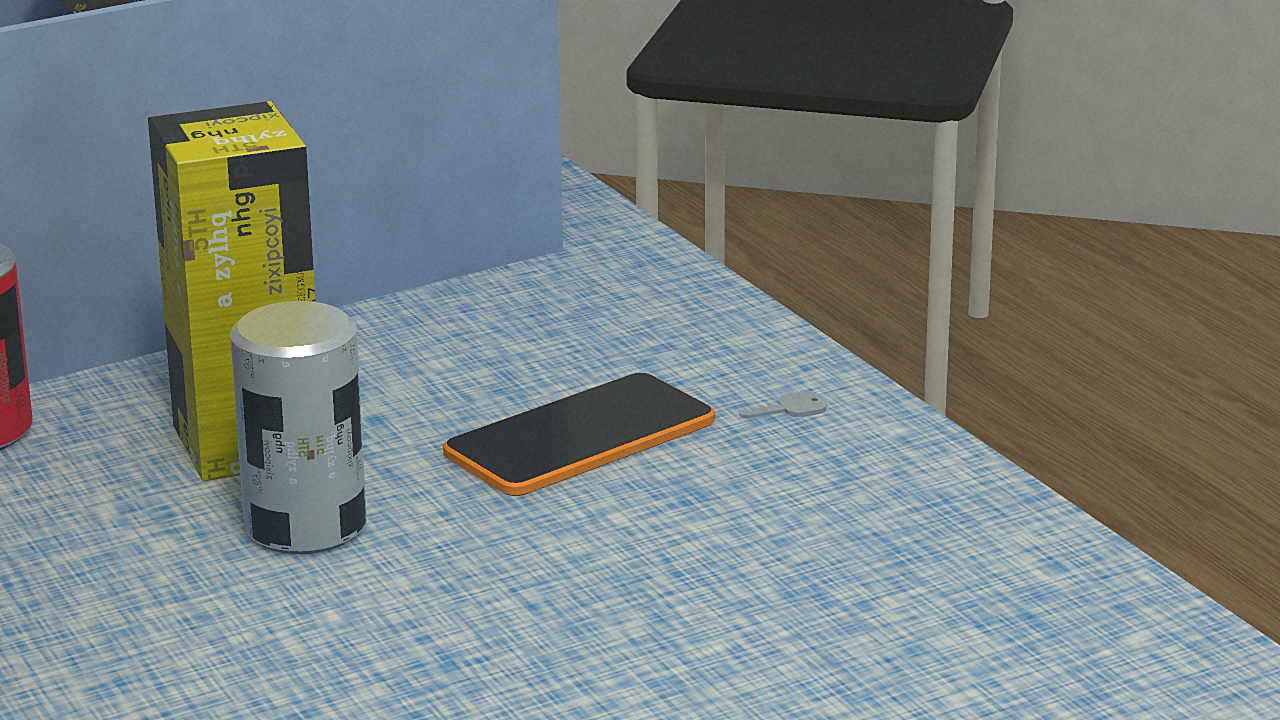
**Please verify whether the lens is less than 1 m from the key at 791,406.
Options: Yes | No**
No

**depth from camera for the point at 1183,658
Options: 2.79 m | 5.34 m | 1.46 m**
1.46 m

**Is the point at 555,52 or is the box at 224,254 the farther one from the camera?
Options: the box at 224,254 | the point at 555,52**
the point at 555,52

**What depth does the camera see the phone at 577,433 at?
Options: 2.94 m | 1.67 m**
1.67 m

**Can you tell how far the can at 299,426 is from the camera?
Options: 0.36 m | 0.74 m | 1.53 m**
1.53 m

